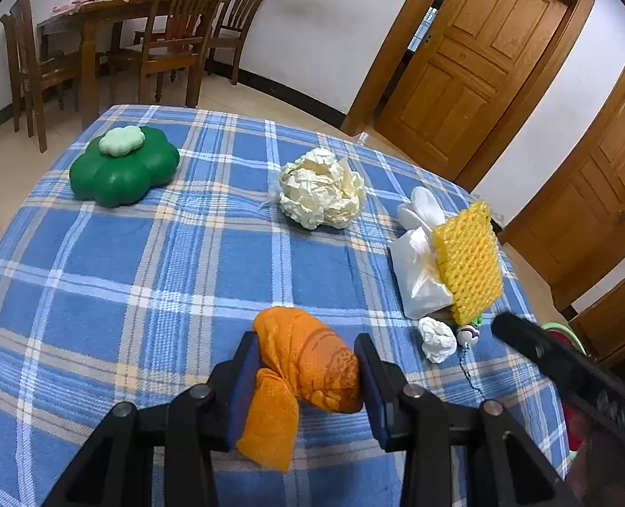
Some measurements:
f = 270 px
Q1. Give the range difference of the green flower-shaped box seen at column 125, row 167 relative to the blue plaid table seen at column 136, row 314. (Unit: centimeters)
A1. 3.1

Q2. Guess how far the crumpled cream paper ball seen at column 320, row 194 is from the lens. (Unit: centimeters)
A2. 18.0

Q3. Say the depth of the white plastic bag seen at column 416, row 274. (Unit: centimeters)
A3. 18.8

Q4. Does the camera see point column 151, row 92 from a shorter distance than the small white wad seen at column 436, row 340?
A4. No

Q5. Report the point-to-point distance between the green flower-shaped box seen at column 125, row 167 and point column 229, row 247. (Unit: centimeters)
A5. 10.1

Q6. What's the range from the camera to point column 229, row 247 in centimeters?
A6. 17.6

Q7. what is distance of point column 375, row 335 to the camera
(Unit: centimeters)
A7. 17.1

